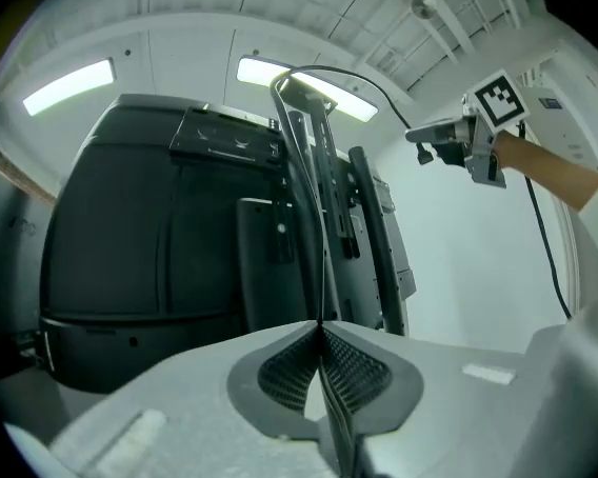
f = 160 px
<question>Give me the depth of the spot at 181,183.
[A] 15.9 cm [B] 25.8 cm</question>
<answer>[B]</answer>
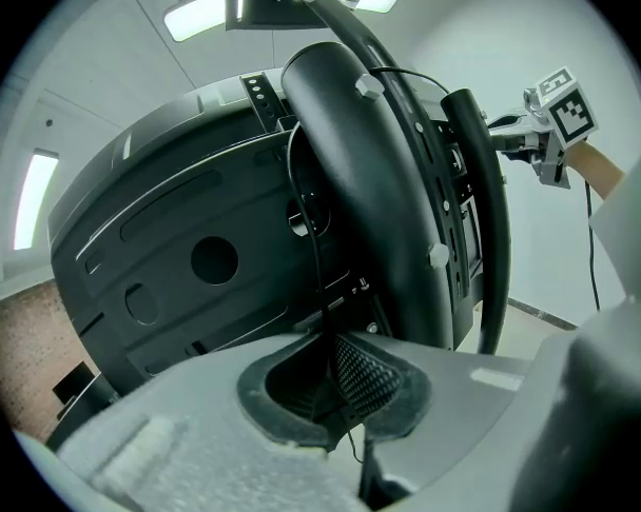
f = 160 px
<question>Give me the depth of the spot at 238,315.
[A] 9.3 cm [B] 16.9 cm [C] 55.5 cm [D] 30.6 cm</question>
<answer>[A]</answer>
